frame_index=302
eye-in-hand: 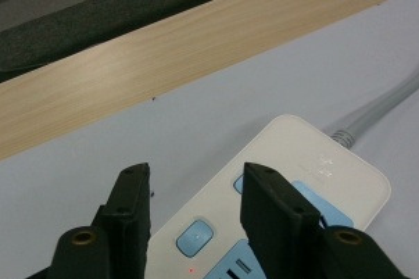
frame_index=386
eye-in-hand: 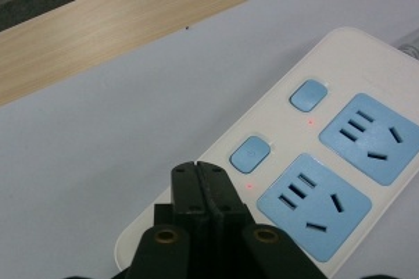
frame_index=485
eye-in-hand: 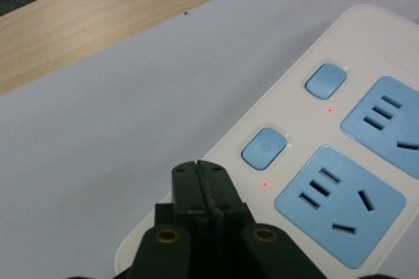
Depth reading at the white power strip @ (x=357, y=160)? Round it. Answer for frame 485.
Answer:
0.11 metres
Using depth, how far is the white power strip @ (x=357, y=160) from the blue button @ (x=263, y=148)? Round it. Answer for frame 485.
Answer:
0.03 metres
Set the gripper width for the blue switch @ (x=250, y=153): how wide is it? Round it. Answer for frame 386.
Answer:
0.01 metres
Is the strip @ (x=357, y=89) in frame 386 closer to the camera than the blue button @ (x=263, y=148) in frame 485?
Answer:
no
